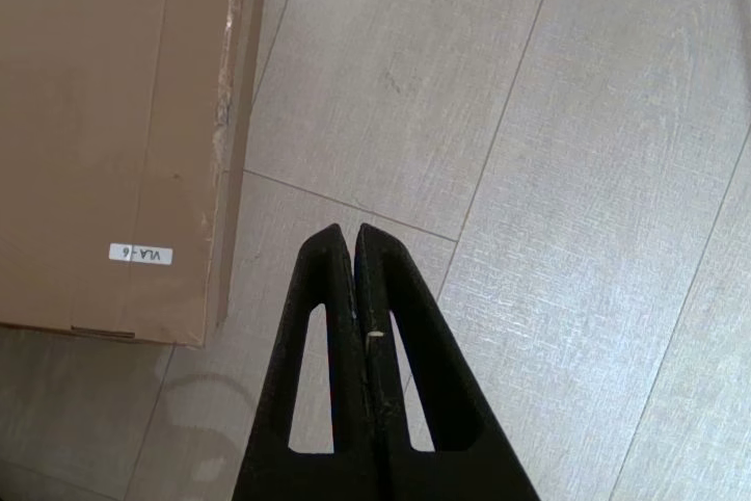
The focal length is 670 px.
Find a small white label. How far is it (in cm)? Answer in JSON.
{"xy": [124, 253], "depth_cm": 45.4}
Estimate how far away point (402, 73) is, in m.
0.622
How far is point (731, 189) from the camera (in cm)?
63.6
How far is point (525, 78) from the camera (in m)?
0.623
